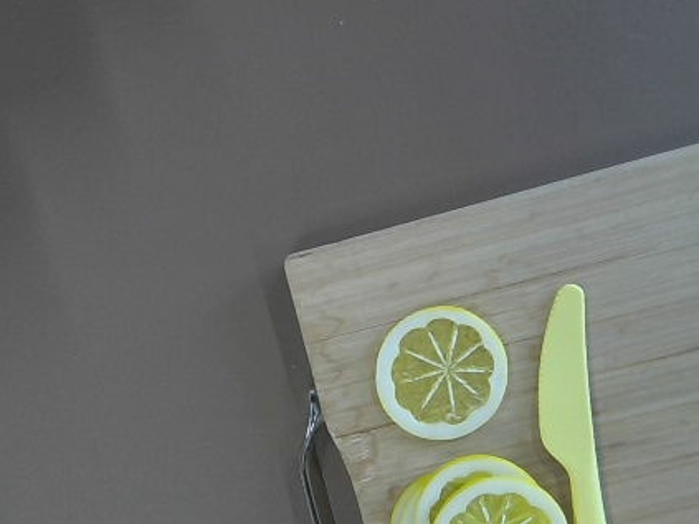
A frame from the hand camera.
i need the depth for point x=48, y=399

35.8 cm

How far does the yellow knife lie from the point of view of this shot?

33.8 cm

